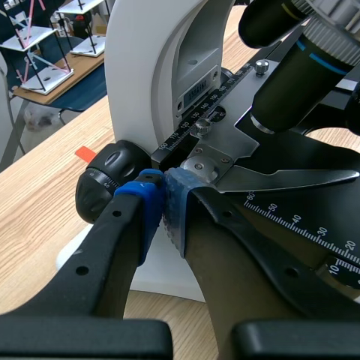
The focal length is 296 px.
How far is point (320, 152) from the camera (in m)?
0.134
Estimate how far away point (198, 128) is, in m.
0.152
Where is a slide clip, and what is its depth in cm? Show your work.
Pixel: (271, 179)
Endpoints: (219, 179), (359, 174)
Size in the image = √((359 - 219)² + (179 - 174)²) = 140 px
True size ≈ 5.8 cm
Distance = focal length × true size / size in the image = 296 × 5.8 / 140 = 12.3 cm
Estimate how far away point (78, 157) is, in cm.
43.1
